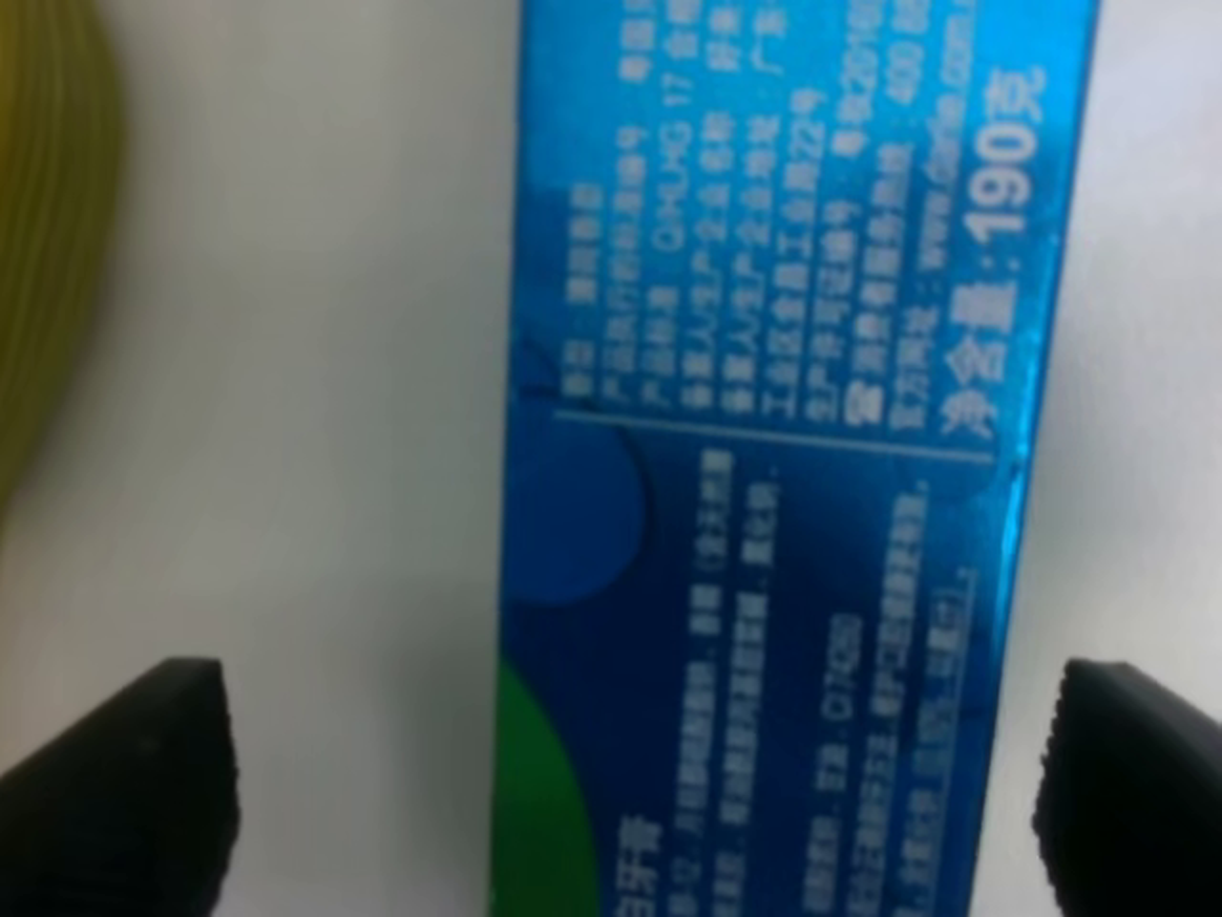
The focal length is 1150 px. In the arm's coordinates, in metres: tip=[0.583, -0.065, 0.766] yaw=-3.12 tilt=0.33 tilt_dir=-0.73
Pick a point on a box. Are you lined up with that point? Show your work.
Box: pixel (764, 480)
Spot straight below the gripper: (651, 761)
Offset right in the image ≈ 0.014 m
Offset up in the image ≈ 0.035 m
Image right, in the arm's axes = (cos(yaw), sin(yaw)) = (cos(-3.12), sin(-3.12)) = (-1.000, -0.022)
Image up, in the arm's axes = (-sin(yaw), cos(yaw)) = (0.022, -1.000)
Move = offset right × image right + offset up × image up = 0.014 × (-1.000, -0.022) + 0.035 × (0.022, -1.000) = (-0.013, -0.035) m
New position = tip + move = (0.583, -0.065) + (-0.013, -0.035) = (0.570, -0.100) m
Length of the move = √((-0.013)² + (-0.035)²) = 0.037 m
Lined up (within 0.02 m)? 0.037 ≥ 0.02, so no
